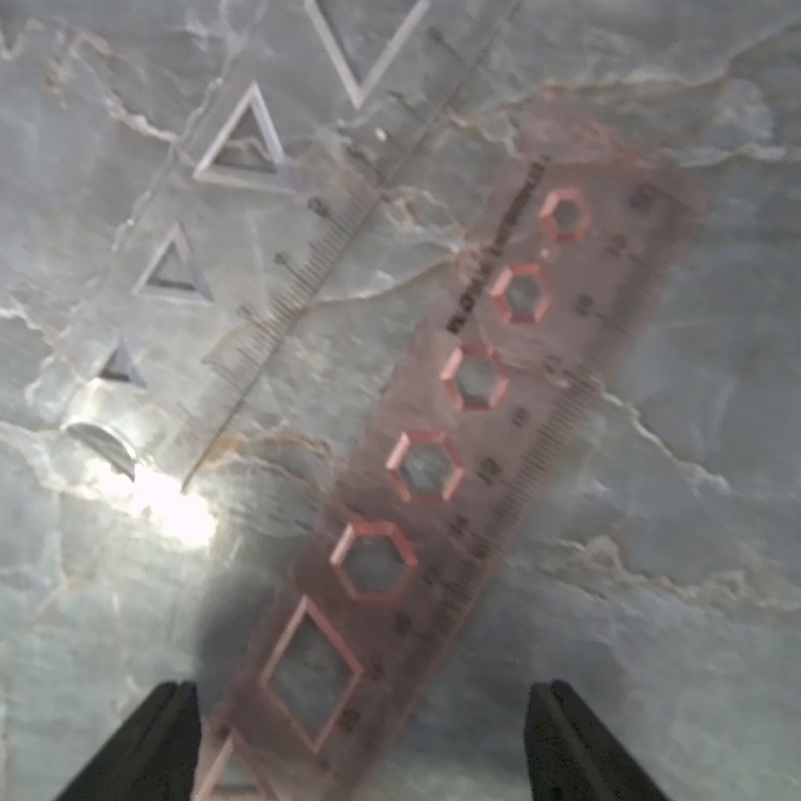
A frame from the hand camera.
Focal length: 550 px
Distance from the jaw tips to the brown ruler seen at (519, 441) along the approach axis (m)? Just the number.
0.020
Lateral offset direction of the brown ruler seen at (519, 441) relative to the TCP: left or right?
right
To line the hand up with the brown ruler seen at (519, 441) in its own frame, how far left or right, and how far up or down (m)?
0.028 to the right / 0.041 up
